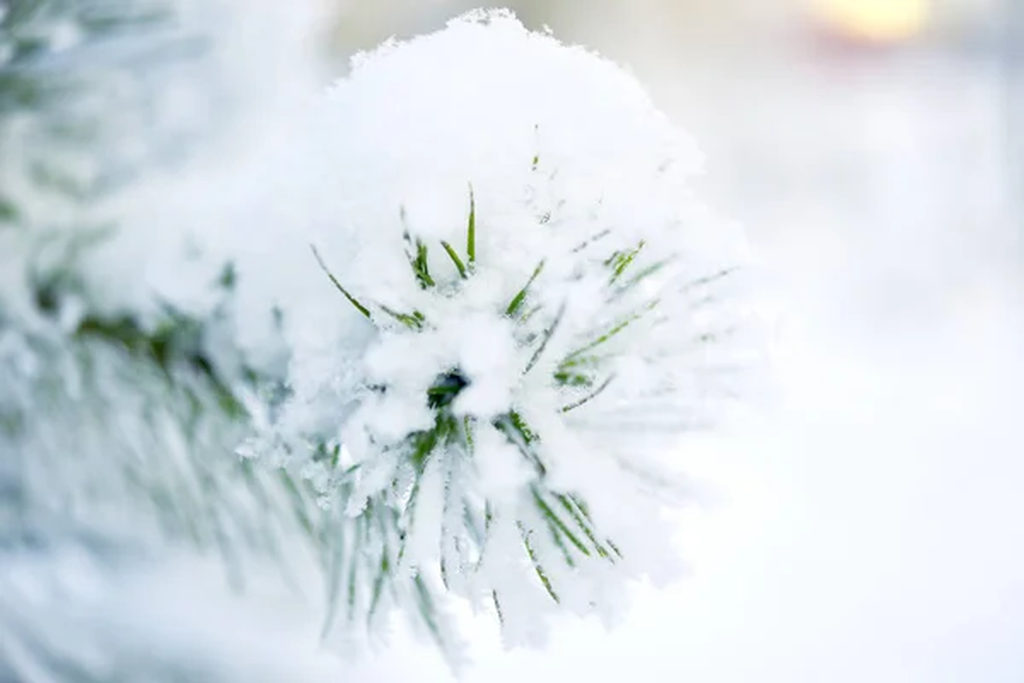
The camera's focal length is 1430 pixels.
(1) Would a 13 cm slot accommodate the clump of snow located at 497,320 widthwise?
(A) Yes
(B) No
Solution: (A)
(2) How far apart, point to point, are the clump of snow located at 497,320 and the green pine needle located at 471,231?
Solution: 1.6 cm
